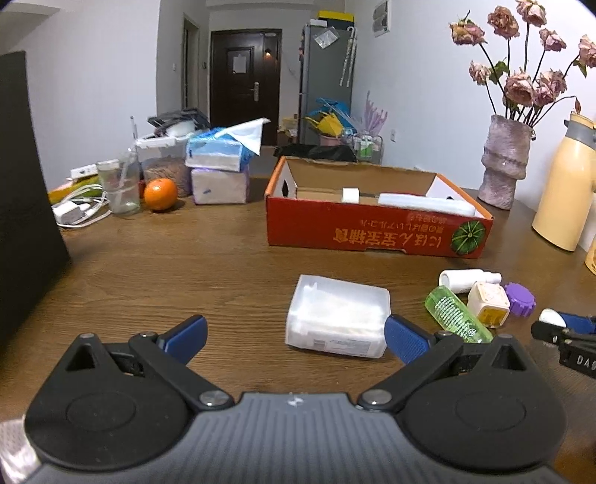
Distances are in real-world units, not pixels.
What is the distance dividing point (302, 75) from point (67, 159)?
273.5 cm

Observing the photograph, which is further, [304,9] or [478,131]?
[304,9]

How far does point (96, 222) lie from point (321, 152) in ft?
4.519

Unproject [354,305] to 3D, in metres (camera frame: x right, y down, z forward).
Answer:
(0.047, 0.046, 0.223)

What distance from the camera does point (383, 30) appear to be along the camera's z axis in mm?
1661

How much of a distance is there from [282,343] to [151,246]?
247mm

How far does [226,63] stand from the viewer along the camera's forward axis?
372.4 cm

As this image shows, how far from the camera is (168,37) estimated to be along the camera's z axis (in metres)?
2.043

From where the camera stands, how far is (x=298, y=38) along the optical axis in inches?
141.91

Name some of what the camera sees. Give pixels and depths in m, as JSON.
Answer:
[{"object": "red box", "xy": [373, 231], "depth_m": 0.351}]

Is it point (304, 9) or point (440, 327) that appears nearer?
point (440, 327)

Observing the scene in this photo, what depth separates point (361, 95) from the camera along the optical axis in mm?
2389

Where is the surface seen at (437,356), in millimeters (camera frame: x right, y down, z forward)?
(46, 35, 77)

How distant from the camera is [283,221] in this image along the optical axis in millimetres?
351

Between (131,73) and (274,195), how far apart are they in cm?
270.6

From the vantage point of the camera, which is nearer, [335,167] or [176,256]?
[176,256]

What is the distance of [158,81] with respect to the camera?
82.49 inches

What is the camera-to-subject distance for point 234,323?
251 millimetres
